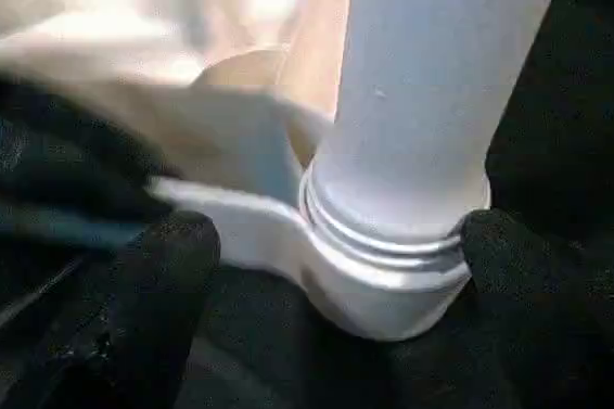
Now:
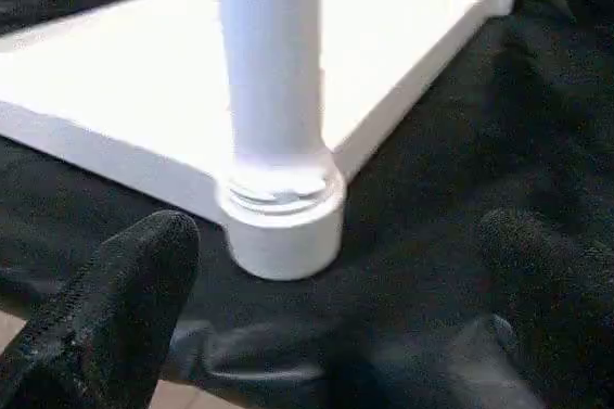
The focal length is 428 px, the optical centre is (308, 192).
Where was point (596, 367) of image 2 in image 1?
on the gripper
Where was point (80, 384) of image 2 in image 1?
on the gripper
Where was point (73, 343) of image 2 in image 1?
on the gripper
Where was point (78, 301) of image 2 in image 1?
on the gripper
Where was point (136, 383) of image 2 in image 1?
on the gripper
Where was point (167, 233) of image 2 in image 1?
on the gripper
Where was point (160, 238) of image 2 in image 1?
on the gripper
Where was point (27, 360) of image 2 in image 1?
on the gripper
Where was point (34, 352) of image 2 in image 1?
on the gripper
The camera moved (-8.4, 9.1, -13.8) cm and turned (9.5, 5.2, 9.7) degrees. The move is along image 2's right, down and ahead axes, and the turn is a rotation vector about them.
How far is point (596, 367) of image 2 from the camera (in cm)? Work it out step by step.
Match in image 1: it moves with the camera, so can't triangulate
Estimated depth ≈ 6.6 cm
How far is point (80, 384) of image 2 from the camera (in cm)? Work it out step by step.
Match in image 1: it moves with the camera, so can't triangulate
Estimated depth ≈ 5.8 cm
